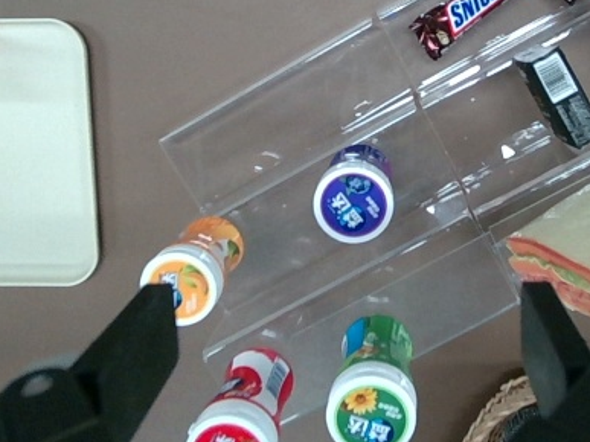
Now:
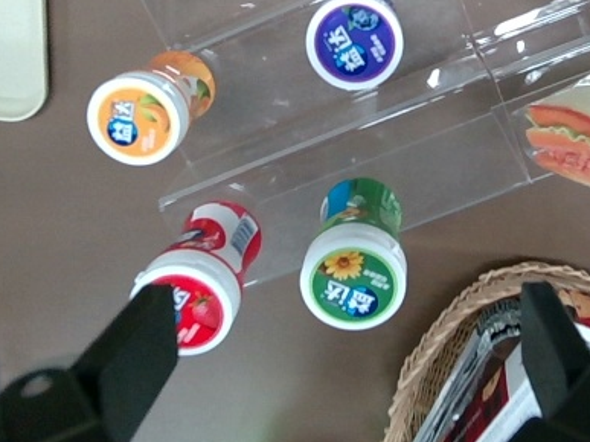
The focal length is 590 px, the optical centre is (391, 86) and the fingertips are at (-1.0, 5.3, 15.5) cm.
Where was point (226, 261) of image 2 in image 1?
[263, 406]
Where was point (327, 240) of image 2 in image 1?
[345, 379]
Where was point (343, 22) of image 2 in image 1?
[342, 189]
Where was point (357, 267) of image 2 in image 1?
[372, 402]
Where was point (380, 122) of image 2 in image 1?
[383, 266]
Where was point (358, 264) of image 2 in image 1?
[373, 399]
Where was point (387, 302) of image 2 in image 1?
[402, 430]
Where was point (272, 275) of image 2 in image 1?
[305, 410]
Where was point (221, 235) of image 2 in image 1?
[258, 382]
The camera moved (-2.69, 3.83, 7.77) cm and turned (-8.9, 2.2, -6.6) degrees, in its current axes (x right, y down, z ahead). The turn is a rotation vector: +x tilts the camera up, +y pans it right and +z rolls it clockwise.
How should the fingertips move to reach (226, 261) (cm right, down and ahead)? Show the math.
In image 1: (263, 406)
Lens distortion: small, but the parallax is too slight for a reliable depth
Estimated depth ≈ 32.4 cm
Right of the camera = (x - centre x) * depth / focal length = (226 - 391) * 32.4 / 590 = -9.1 cm
Down from the camera = (y - centre y) * depth / focal length = (261 - 86) * 32.4 / 590 = 9.6 cm
From the fingertips = (right, down, depth) - fingertips = (-9.1, 9.6, 32.4) - (-1.0, 5.3, 15.5) = (-8.1, 4.3, 16.9) cm
Between the fingers? no
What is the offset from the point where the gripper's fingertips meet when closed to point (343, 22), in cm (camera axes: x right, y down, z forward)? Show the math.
In image 1: (342, 189)
Lens distortion: small
Without the rotation = (342, 189) rotated by (8.9, -2.2, 6.6) degrees = (314, 89)
Disparity in y = 89 - 22 = 67 px
Pixels from centre = 89 - 86 = 3 px
Depth = (focal length * move down - pixels from centre * move ahead) / disparity = (590 * 3.83 - 3 * 7.77) / 67 = (2259.7 - 23.31) / 67 = 2236.39 / 67 = 33.4 cm
Right of the camera = (x - centre x) * depth / focal length = (343 - 391) * 33.4 / 590 = -2.7 cm
Down from the camera = (y - centre y) * depth / focal length = (22 - 86) * 33.4 / 590 = -3.6 cm
From the fingertips = (right, down, depth) - fingertips = (-2.7, -3.6, 33.4) - (-1.0, 5.3, 15.5) = (-1.7, -8.9, 17.9) cm
Between the fingers? no
